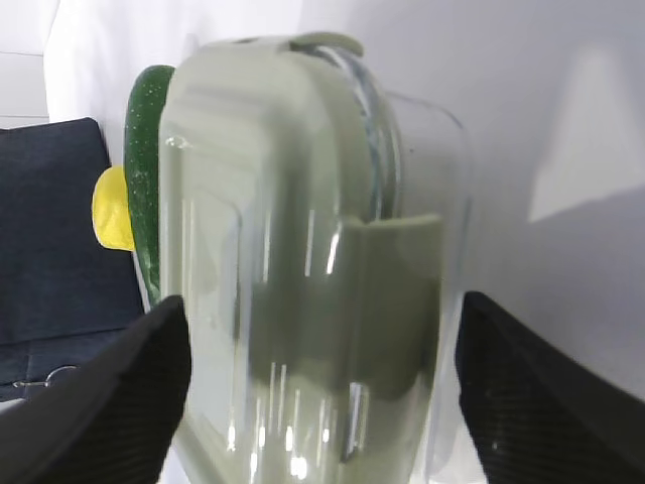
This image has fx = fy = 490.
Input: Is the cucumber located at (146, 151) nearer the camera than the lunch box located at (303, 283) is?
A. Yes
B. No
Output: B. No
